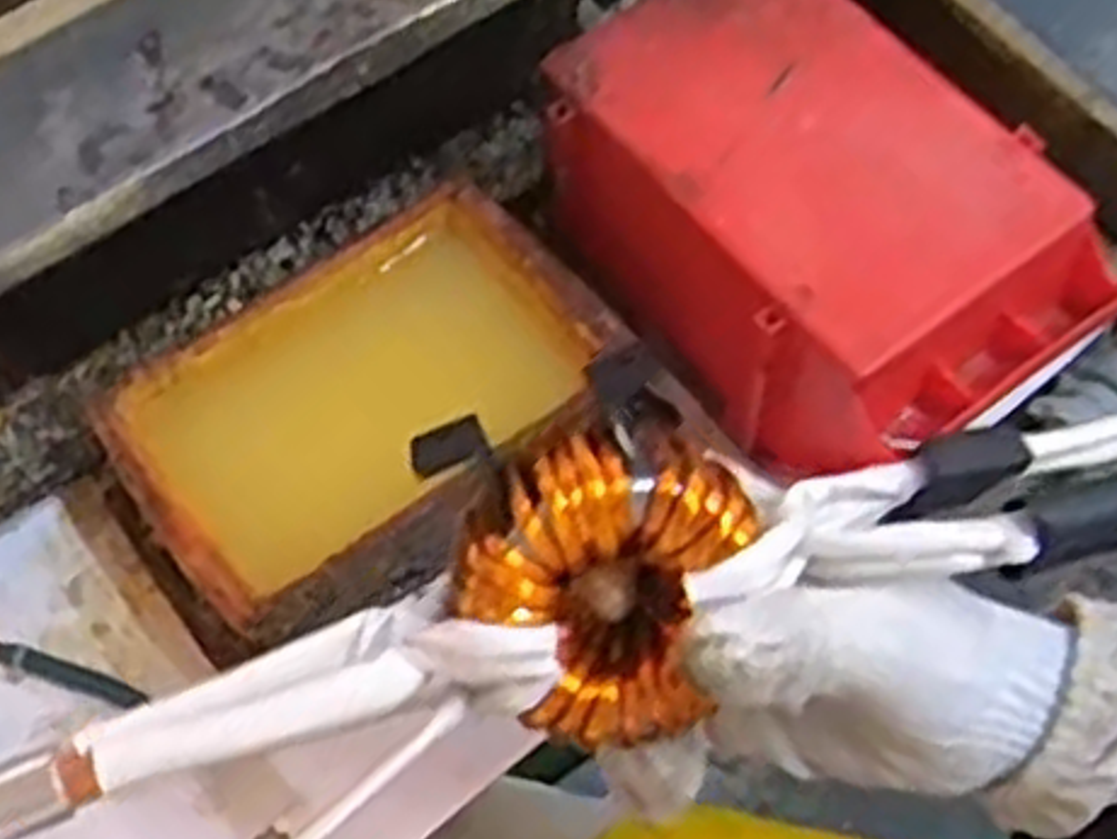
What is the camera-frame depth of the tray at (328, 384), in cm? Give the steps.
Edges: (155, 546), (587, 286)
Real span parallel to the image plane ≈ 22.8 cm
Span in the image = √((587 − 155)² + (546 − 286)²) = 504 px
Focal length ≈ 1450 px
Depth = focal length × real span / span in the image = 1450 × 22.8 / 504 = 65.6 cm
